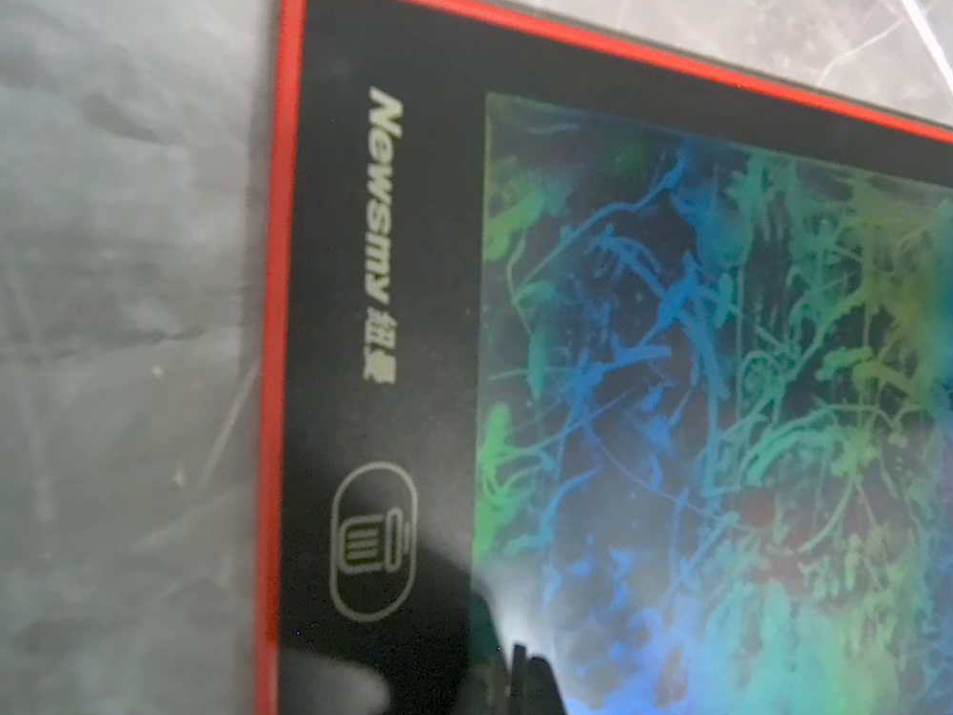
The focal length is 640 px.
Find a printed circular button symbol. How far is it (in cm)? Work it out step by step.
Location: (374, 500)
Opposite edges: (371, 621), (376, 462)
Apparent span = √((376 - 371)² + (621 - 462)²) = 159 px
True span ≈ 2.0 cm
Depth = focal length × true span / apparent span = 640 × 2.0 / 159 = 8.1 cm
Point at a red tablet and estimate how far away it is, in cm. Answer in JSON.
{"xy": [675, 332], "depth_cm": 10.9}
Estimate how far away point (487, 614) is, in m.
0.095
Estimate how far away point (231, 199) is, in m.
0.080
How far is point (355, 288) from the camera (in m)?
0.085
